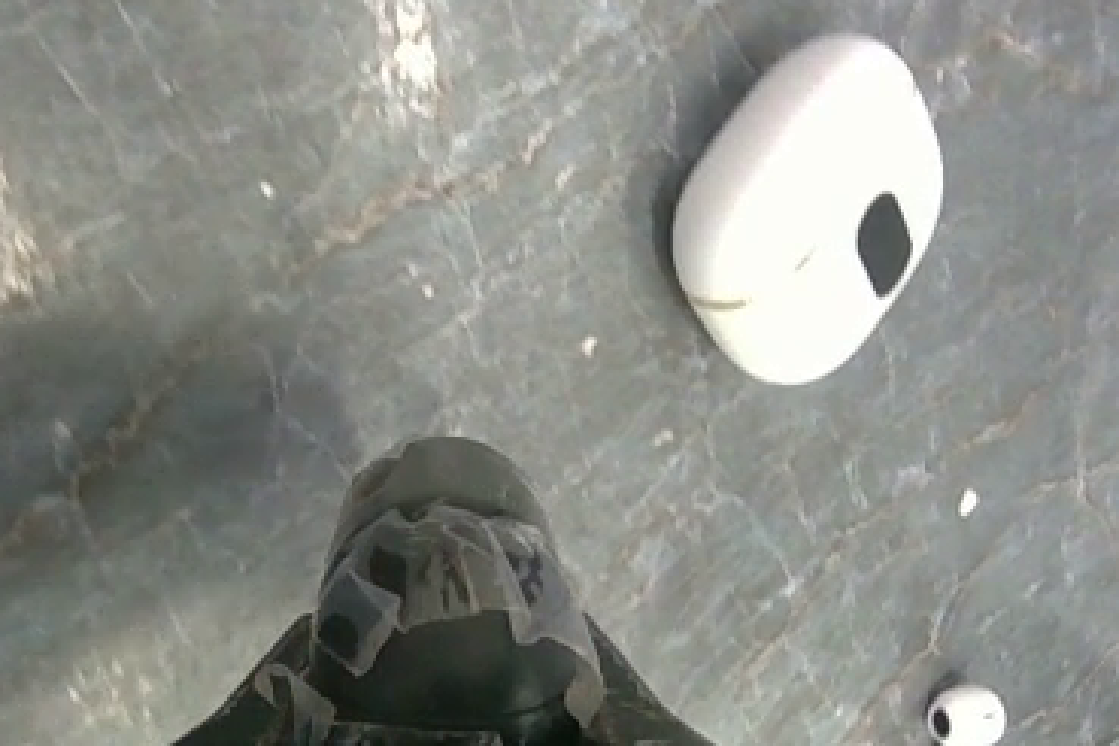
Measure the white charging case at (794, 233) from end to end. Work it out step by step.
True size ~ 5.2 cm
Edges: (716, 338), (912, 76)
Size in the image = sqrt((912 - 716)**2 + (338 - 76)**2) = 327 px
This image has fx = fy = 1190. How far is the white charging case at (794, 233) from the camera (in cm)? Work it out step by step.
Distance = focal length * true size / size in the image = 1190 * 5.2 / 327 = 18.9 cm
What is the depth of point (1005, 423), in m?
0.281
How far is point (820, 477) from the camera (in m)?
0.240
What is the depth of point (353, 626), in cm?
11.2
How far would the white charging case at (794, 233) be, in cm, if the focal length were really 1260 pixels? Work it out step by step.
Distance = focal length * true size / size in the image = 1260 * 5.2 / 327 = 20.0 cm
